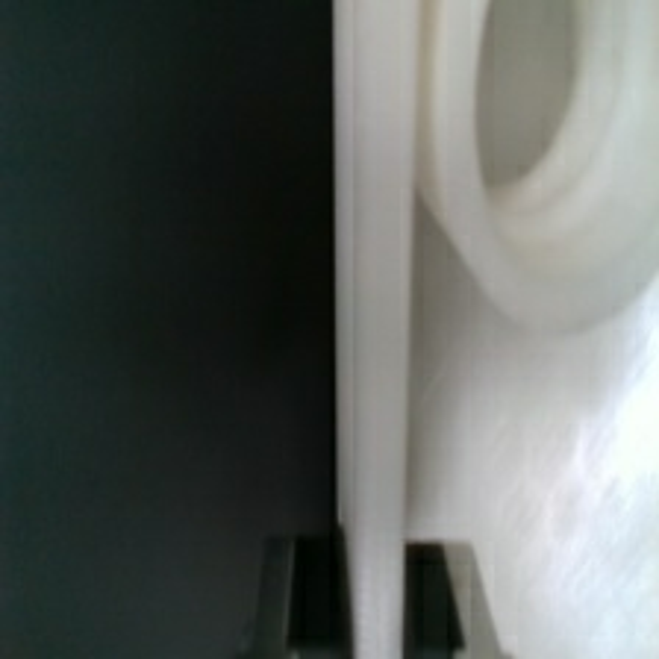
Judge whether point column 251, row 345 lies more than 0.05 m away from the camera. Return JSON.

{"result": true}

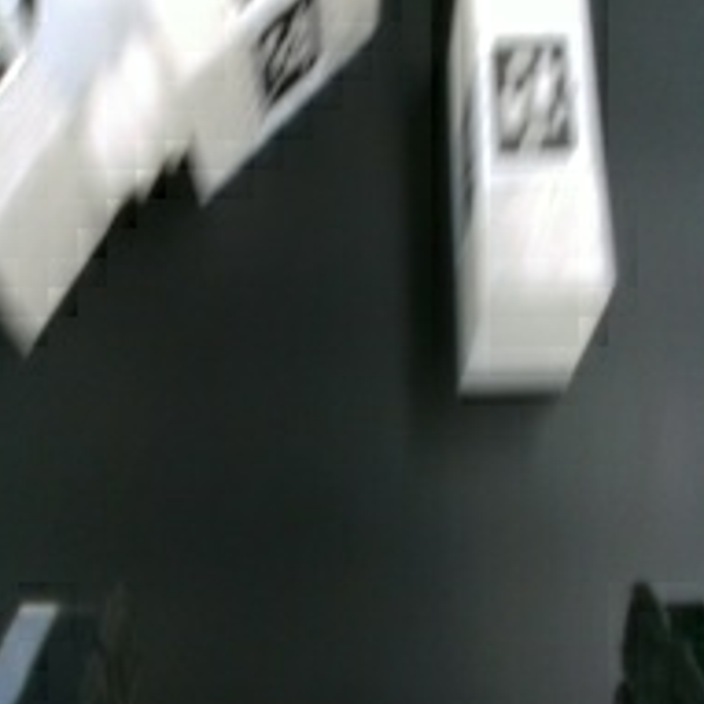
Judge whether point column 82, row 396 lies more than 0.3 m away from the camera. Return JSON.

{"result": false}

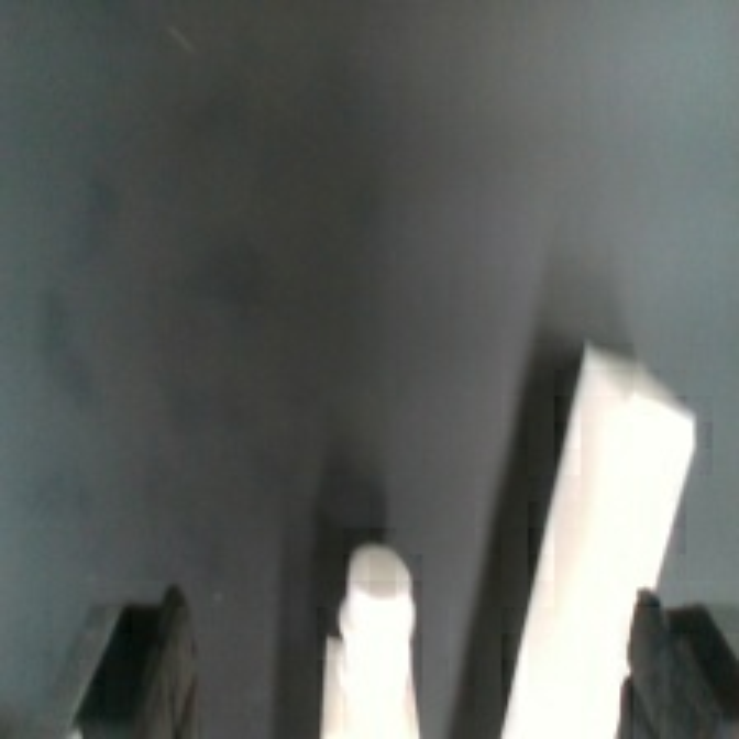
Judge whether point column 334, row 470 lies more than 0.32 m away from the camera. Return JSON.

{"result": false}

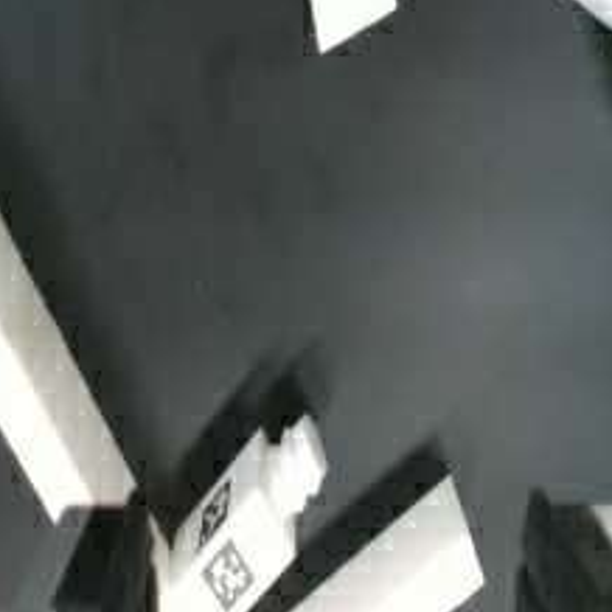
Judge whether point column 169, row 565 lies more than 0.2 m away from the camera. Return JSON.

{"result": true}

